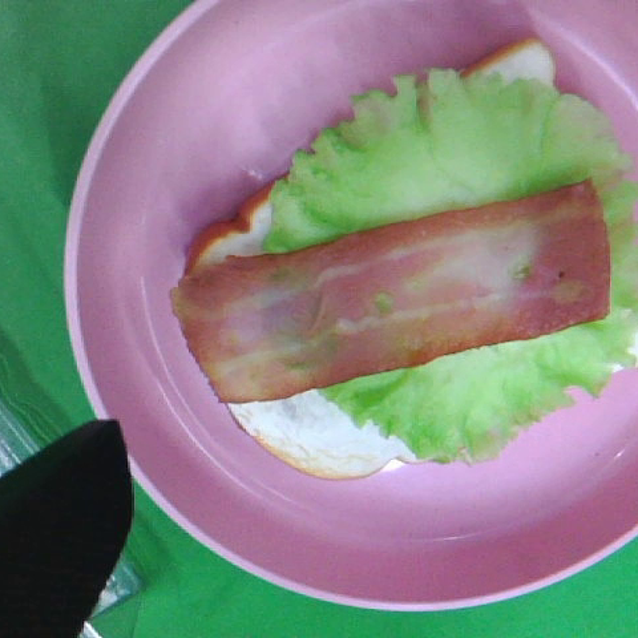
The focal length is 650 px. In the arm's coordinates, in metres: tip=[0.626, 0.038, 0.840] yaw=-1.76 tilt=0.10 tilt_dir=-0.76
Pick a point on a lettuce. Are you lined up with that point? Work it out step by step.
Lettuce: at (453, 140)
Spot straight below the gripper: (369, 329)
Gap right in the picture ~ 0.023 m
Gap up in the picture ~ 0.054 m
Picture right, in the arm's axes = (cos(yaw), sin(yaw)) = (cos(-1.76), sin(-1.76)) = (-0.188, -0.982)
Picture up, in the arm's axes = (-sin(yaw), cos(yaw)) = (0.982, -0.188)
Move = gap right * picture right + gap up * picture up = 0.023 * (-0.188, -0.982) + 0.054 * (0.982, -0.188) = (0.049, -0.033) m
Target = tip + move = (0.626, 0.038) + (0.049, -0.033) = (0.675, 0.005) m
Length of the move = sqrt(0.049**2 + (-0.033)**2) = 0.059 m
Lined up (within 0.02 m)? 0.059 >= 0.02, so no
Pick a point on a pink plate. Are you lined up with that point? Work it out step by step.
Pink plate: at (241, 80)
Spot straight below the gripper: (369, 329)
Gap right in the picture ~ -0.037 m
Gap up in the picture ~ 0.069 m
Picture right, in the arm's axes = (cos(yaw), sin(yaw)) = (cos(-1.76), sin(-1.76)) = (-0.188, -0.982)
Picture up, in the arm's axes = (-sin(yaw), cos(yaw)) = (0.982, -0.188)
Move = gap right * picture right + gap up * picture up = -0.037 * (-0.188, -0.982) + 0.069 * (0.982, -0.188) = (0.075, 0.023) m
Target = tip + move = (0.626, 0.038) + (0.075, 0.023) = (0.701, 0.061) m
Length of the move = sqrt(0.075**2 + 0.023**2) = 0.078 m
Lined up (within 0.02 m)? 0.078 >= 0.02, so no
